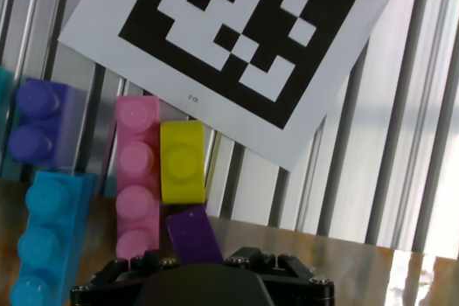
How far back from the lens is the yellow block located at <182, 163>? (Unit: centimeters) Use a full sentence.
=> The yellow block located at <182, 163> appears at a camera distance of 26.4 cm.
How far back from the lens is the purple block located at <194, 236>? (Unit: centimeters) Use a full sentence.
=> The purple block located at <194, 236> appears at a camera distance of 28.4 cm.
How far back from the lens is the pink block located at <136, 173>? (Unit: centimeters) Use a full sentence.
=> The pink block located at <136, 173> appears at a camera distance of 27.6 cm.
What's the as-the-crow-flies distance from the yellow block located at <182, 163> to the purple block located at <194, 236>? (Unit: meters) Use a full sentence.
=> A straight line from the yellow block located at <182, 163> to the purple block located at <194, 236> would be 0.058 m long.
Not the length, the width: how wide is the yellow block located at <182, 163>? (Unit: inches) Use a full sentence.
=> Measured across, the yellow block located at <182, 163> comes to 1.2 in.
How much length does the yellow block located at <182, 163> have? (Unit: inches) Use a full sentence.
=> The real-world length of the yellow block located at <182, 163> comes to approximately 2.3 in.
